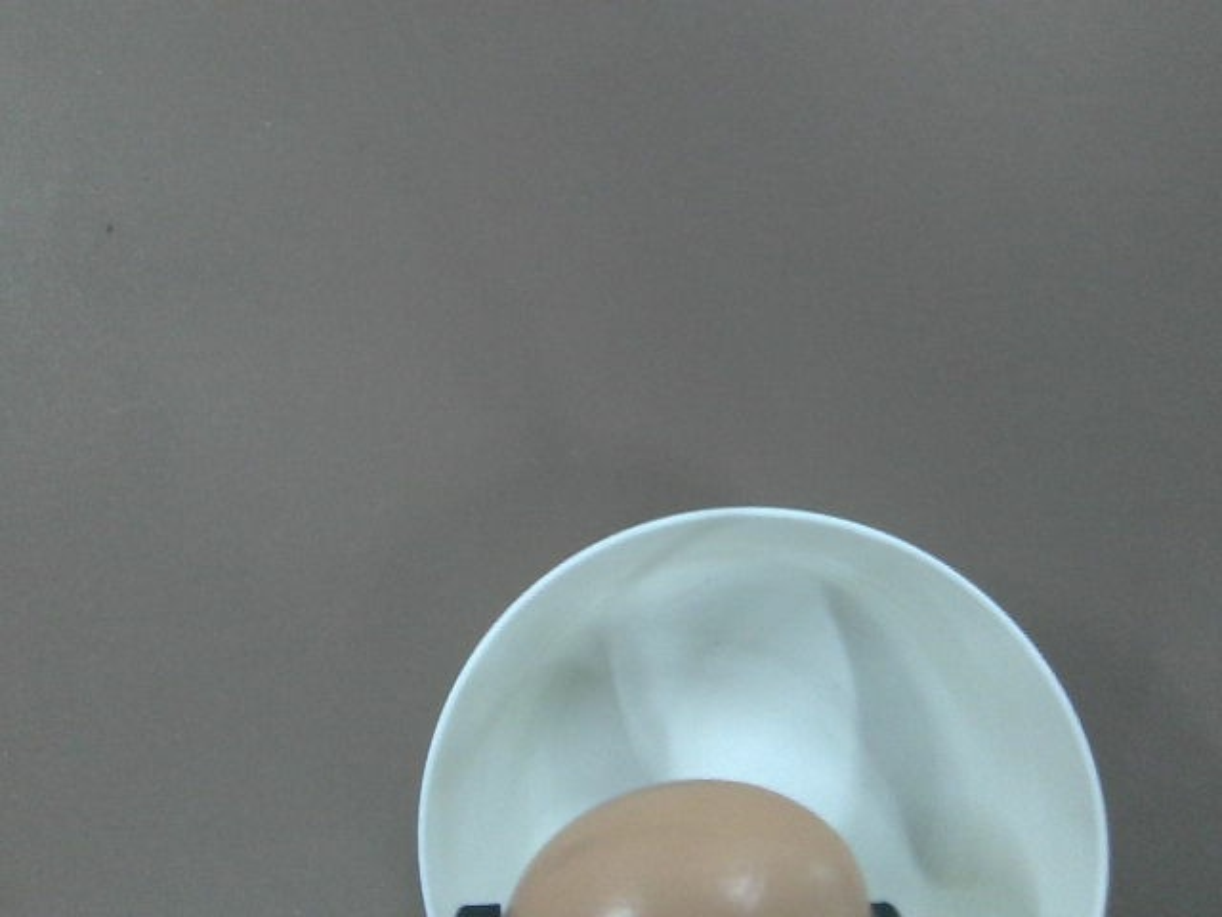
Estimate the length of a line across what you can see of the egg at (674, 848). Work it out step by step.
Real size ≈ 5.2 cm
Endpoints: (543, 848), (848, 848)
Size in pixels = 848 - 543 = 305 px
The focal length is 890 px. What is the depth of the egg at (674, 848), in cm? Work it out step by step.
Depth = focal length · real size / size in pixels = 890 · 5.2 / 305 = 15.2 cm
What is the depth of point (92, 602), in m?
0.218
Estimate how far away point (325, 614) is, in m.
0.213
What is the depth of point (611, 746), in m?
0.202
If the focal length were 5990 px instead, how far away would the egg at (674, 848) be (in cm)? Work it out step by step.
Depth = focal length · real size / size in pixels = 5990 · 5.2 / 305 = 102.1 cm
